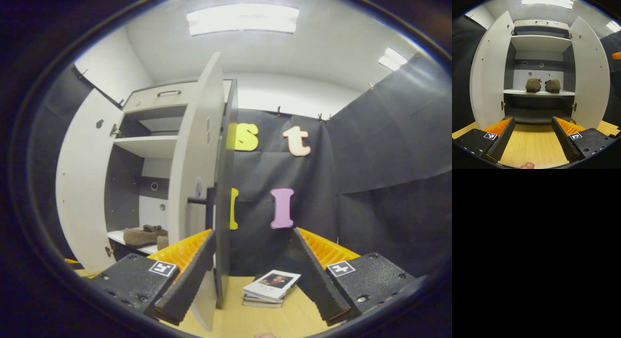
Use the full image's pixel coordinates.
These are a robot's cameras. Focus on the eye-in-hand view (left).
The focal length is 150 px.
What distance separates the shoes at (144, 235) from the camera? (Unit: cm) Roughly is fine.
43 centimeters.

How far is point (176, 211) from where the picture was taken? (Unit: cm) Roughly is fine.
17 centimeters.

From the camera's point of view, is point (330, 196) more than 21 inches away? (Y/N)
Y.

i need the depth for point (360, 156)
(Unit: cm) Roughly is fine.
63 centimeters.

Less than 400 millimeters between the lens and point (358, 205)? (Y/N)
N.

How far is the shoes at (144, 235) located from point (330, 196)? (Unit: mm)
1041 millimeters.

